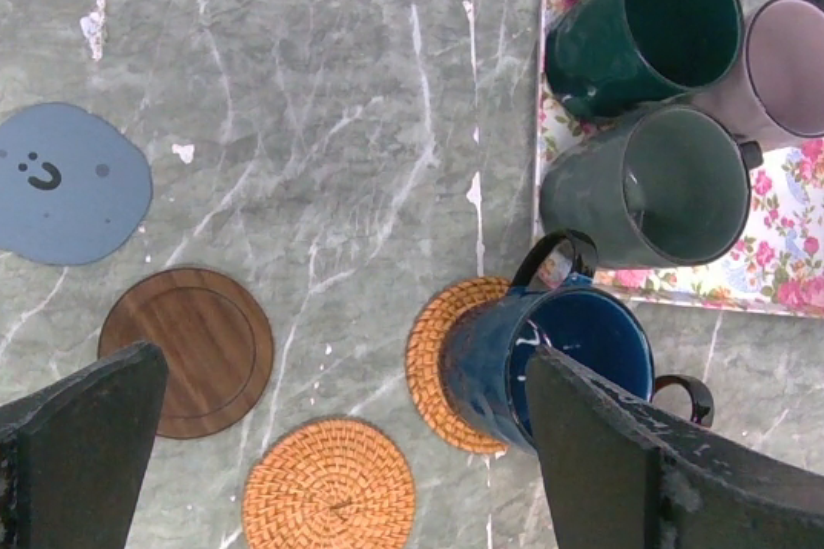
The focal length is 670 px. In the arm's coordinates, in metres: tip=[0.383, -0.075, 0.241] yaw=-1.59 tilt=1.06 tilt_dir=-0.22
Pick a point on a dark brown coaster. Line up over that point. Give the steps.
Dark brown coaster: pixel (186, 310)
Spot straight below the gripper: (218, 360)
Error right in the picture ≈ -0.017 m
Error up in the picture ≈ 0.026 m
Picture right, in the arm's axes = (cos(yaw), sin(yaw)) = (cos(-1.59), sin(-1.59)) = (-0.019, -1.000)
Picture up, in the arm's axes = (-sin(yaw), cos(yaw)) = (1.000, -0.019)
Move = error right · picture right + error up · picture up = -0.017 · (-0.019, -1.000) + 0.026 · (1.000, -0.019) = (0.026, 0.017) m
New position = tip + move = (0.383, -0.075) + (0.026, 0.017) = (0.409, -0.058) m
Distance to move = √(0.026² + 0.017²) = 0.031 m
Lined up already (within 0.02 m)? 0.031 ≥ 0.02, so no
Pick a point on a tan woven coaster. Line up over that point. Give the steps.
Tan woven coaster: pixel (330, 483)
Spot straight below the gripper: (218, 360)
Error right in the picture ≈ 0.065 m
Error up in the picture ≈ -0.068 m
Picture right, in the arm's axes = (cos(yaw), sin(yaw)) = (cos(-1.59), sin(-1.59)) = (-0.019, -1.000)
Picture up, in the arm's axes = (-sin(yaw), cos(yaw)) = (1.000, -0.019)
Move = error right · picture right + error up · picture up = 0.065 · (-0.019, -1.000) + (-0.068) · (1.000, -0.019) = (-0.069, -0.064) m
New position = tip + move = (0.383, -0.075) + (-0.069, -0.064) = (0.314, -0.139) m
Distance to move = √((-0.069)² + (-0.064)²) = 0.094 m
Lined up already (within 0.02 m)? 0.094 ≥ 0.02, so no
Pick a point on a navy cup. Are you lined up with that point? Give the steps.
Navy cup: pixel (571, 319)
Spot straight below the gripper: (218, 360)
Error right in the picture ≈ 0.186 m
Error up in the picture ≈ 0.024 m
Picture right, in the arm's axes = (cos(yaw), sin(yaw)) = (cos(-1.59), sin(-1.59)) = (-0.019, -1.000)
Picture up, in the arm's axes = (-sin(yaw), cos(yaw)) = (1.000, -0.019)
Move = error right · picture right + error up · picture up = 0.186 · (-0.019, -1.000) + 0.024 · (1.000, -0.019) = (0.020, -0.186) m
New position = tip + move = (0.383, -0.075) + (0.020, -0.186) = (0.403, -0.261) m
Distance to move = √(0.020² + (-0.186)²) = 0.187 m
Lined up (within 0.02 m)? 0.187 ≥ 0.02, so no
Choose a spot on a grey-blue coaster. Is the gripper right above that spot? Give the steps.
Grey-blue coaster: pixel (56, 184)
Spot straight below the gripper: (218, 360)
Error right in the picture ≈ -0.086 m
Error up in the picture ≈ 0.087 m
Picture right, in the arm's axes = (cos(yaw), sin(yaw)) = (cos(-1.59), sin(-1.59)) = (-0.019, -1.000)
Picture up, in the arm's axes = (-sin(yaw), cos(yaw)) = (1.000, -0.019)
Move = error right · picture right + error up · picture up = -0.086 · (-0.019, -1.000) + 0.087 · (1.000, -0.019) = (0.089, 0.084) m
New position = tip + move = (0.383, -0.075) + (0.089, 0.084) = (0.472, 0.009) m
Distance to move = √(0.089² + 0.084²) = 0.122 m
Lined up (within 0.02 m)? 0.122 ≥ 0.02, so no
